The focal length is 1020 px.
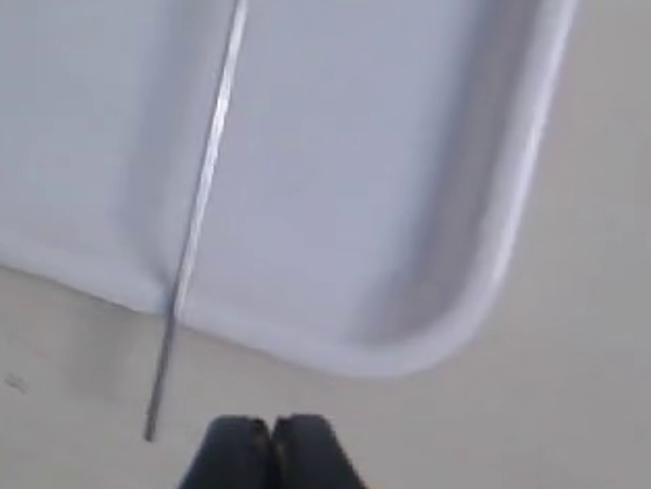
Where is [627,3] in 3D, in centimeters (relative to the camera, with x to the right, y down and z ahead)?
(6.1, -4.9, 21.1)

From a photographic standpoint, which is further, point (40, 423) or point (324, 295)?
point (40, 423)

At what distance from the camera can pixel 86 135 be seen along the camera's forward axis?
0.24 metres

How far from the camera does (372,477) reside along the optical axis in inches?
9.04

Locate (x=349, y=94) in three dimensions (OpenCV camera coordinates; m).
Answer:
(0.005, -0.033, 0.225)

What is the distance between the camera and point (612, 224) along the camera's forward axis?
21.4cm

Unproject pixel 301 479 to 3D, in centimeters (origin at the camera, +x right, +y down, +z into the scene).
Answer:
(-0.2, 2.3, 9.9)

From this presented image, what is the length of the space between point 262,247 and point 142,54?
2.13 inches

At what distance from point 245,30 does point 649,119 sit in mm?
89

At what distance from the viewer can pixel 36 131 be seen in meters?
0.25

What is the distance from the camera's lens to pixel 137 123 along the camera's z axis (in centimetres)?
23.9

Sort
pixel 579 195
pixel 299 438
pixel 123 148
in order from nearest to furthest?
1. pixel 299 438
2. pixel 579 195
3. pixel 123 148

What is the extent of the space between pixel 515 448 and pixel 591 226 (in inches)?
1.95

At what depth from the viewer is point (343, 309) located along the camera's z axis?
226 mm

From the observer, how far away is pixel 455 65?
0.22 m

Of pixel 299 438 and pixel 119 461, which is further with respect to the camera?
pixel 119 461

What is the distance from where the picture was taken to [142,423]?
24.5cm

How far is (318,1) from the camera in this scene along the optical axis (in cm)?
22.6

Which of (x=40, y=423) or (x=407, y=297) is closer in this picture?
(x=407, y=297)

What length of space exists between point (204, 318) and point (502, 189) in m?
0.07

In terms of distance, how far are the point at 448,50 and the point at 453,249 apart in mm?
43

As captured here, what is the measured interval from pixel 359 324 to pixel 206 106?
0.06m

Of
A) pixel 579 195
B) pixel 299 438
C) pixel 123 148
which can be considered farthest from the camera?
pixel 123 148
